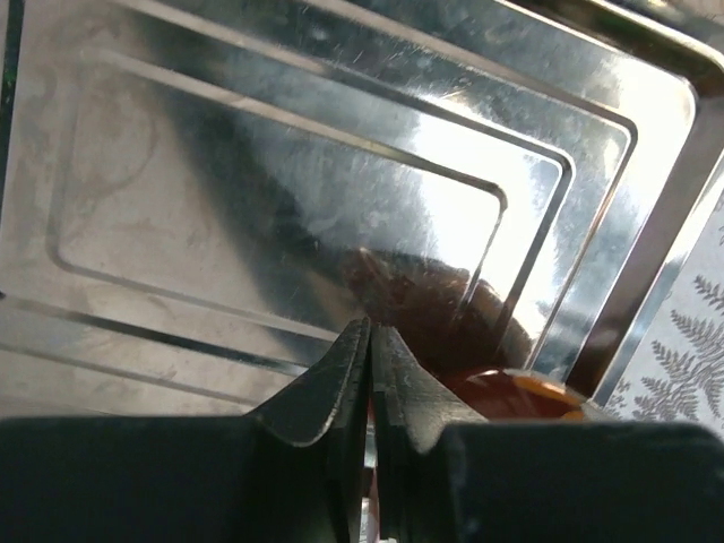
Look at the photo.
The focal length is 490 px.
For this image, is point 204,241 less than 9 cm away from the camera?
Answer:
no
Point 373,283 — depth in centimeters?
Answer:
21.5 cm
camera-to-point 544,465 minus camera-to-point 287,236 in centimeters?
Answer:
-17.5 cm
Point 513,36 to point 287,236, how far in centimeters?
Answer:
12.0 cm
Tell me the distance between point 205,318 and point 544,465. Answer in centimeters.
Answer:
20.2 cm
